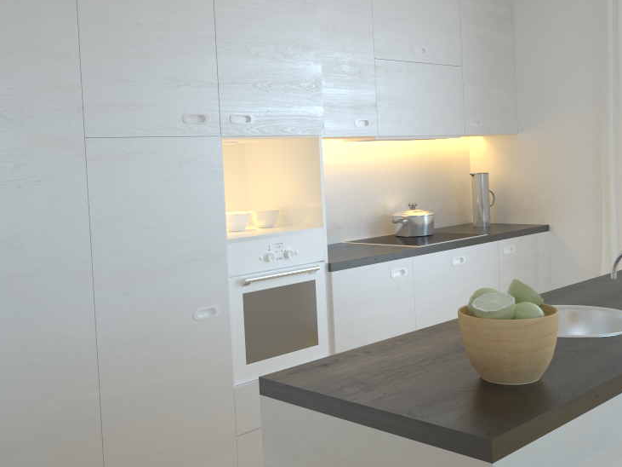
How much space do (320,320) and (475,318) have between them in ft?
6.68

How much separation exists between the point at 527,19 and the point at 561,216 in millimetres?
1303

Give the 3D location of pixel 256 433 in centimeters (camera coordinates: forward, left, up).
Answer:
(326, 23, -85)

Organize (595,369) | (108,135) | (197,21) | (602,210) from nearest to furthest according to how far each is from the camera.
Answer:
(595,369)
(108,135)
(197,21)
(602,210)

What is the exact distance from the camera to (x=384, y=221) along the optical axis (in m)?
4.68

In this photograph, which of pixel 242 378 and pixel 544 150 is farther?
pixel 544 150

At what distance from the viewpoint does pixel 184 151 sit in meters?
2.96

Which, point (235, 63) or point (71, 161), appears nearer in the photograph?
point (71, 161)

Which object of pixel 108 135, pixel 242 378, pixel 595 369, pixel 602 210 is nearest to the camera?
pixel 595 369

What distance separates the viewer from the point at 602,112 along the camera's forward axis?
14.7 ft

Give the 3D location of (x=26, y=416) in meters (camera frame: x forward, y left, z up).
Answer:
(2.57, 0.96, -0.61)

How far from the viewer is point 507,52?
16.0 ft

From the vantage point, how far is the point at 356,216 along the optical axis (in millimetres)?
4507

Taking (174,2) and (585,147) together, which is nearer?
(174,2)

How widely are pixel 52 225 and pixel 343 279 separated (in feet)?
4.82

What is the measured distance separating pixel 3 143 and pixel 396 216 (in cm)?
258

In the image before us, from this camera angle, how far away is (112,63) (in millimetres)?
2728

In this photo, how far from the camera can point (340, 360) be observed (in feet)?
5.92

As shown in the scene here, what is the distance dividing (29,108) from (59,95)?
12 cm

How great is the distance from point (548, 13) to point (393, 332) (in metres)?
2.37

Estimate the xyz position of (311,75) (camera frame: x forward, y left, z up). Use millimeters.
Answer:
(3414, -4, 723)

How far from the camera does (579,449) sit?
4.82ft

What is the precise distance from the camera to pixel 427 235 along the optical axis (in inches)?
179
